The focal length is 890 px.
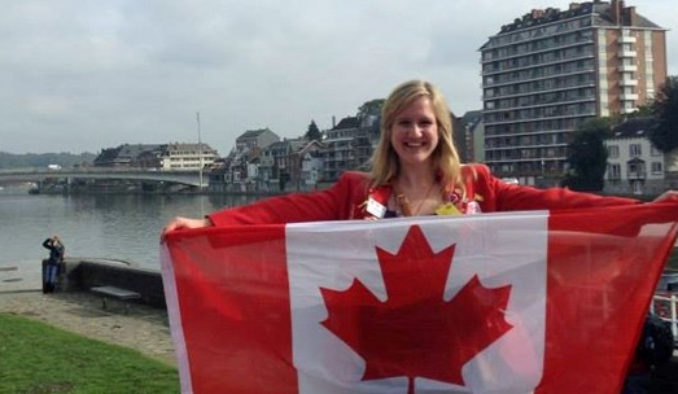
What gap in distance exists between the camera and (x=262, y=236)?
3720 mm

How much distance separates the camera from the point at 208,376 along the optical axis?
3.77 m

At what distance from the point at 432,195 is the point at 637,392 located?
4126 millimetres

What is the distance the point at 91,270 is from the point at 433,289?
1898 cm

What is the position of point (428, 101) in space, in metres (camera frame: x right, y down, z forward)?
(0.33, -0.36, 3.39)

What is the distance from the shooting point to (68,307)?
18299 millimetres

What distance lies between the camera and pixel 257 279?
3.76 meters

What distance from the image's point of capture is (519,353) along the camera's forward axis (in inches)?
139

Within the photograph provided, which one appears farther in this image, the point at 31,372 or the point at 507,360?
the point at 31,372

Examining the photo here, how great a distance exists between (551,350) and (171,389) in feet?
21.0

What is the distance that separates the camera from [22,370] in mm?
10636

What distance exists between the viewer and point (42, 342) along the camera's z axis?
513 inches

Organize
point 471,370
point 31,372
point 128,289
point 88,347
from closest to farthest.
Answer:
point 471,370 → point 31,372 → point 88,347 → point 128,289

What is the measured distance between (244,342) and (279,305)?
0.76 ft

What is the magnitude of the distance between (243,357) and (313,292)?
0.43 m

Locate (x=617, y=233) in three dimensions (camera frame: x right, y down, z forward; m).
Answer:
(1.16, 0.16, 3.78)

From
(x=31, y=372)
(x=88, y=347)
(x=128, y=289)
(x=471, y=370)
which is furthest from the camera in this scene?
(x=128, y=289)

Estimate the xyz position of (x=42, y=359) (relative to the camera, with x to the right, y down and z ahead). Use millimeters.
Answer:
(-3904, 2138, 11432)

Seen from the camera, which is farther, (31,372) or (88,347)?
(88,347)

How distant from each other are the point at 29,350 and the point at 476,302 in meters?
10.2

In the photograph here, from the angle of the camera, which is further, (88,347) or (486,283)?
(88,347)

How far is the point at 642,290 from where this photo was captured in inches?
150

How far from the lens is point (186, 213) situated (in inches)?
3102
